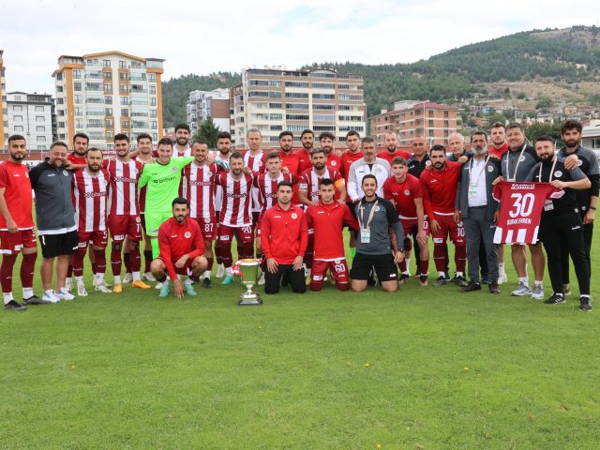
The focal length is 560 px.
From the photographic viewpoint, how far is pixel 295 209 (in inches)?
319

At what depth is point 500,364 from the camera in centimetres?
466

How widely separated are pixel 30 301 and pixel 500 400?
597 cm

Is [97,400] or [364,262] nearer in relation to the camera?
[97,400]

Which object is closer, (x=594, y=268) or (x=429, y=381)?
(x=429, y=381)

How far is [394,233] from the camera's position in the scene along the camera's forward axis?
26.5ft

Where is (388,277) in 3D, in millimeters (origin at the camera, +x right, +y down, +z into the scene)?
(1237, 740, 7855)

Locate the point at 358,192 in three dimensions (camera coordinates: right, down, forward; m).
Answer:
(0.90, -0.49, 8.61)

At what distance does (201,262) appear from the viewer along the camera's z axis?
25.6 ft

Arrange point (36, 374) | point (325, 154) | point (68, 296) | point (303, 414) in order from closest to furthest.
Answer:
point (303, 414), point (36, 374), point (68, 296), point (325, 154)

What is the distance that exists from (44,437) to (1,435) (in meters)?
0.29

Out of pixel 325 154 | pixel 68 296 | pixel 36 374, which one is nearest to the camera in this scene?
pixel 36 374

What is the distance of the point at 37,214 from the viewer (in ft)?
24.4

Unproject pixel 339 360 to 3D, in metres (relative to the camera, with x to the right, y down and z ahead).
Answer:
(0.34, 1.16, 4.83)

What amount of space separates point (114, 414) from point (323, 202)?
16.2ft

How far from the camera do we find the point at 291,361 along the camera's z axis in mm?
4793

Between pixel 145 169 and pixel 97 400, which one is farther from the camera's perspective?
pixel 145 169

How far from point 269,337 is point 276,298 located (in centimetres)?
198

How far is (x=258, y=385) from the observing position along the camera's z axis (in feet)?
14.0

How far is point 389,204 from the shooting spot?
314 inches

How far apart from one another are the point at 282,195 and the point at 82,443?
16.3ft

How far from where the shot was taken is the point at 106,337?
568 centimetres

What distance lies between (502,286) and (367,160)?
271cm
